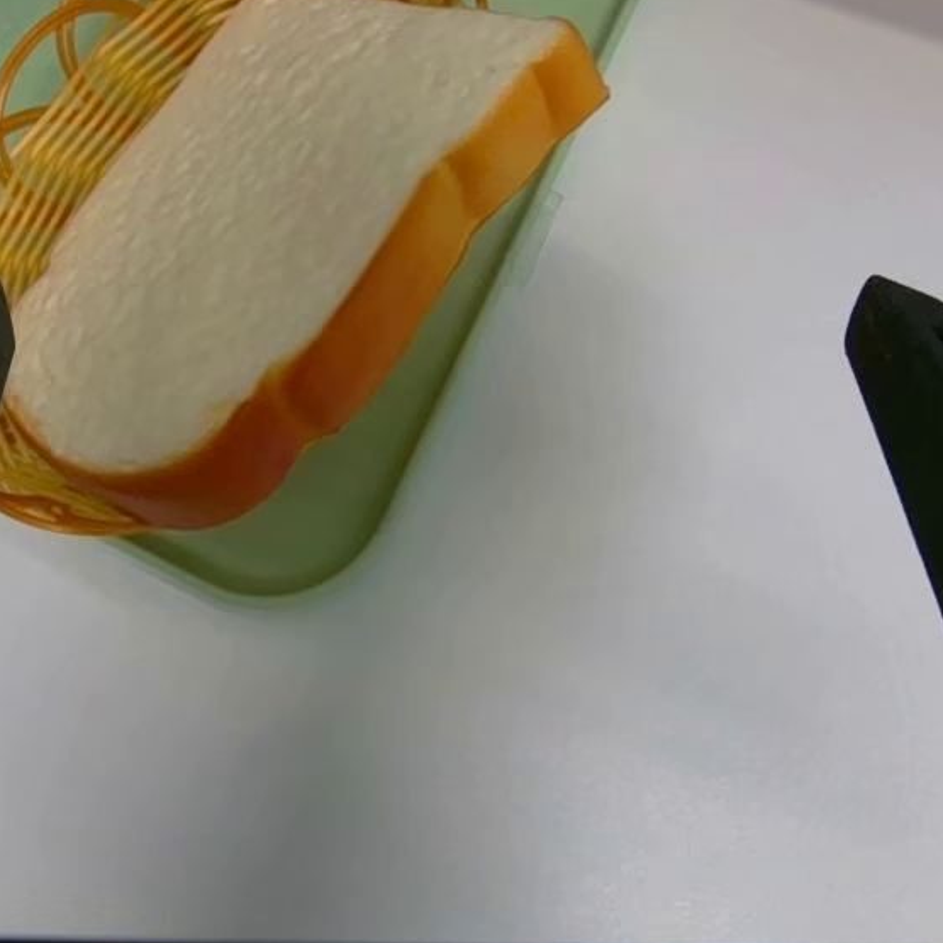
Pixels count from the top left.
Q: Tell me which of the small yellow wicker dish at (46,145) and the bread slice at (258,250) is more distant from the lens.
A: small yellow wicker dish
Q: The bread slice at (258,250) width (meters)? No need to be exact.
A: 0.13
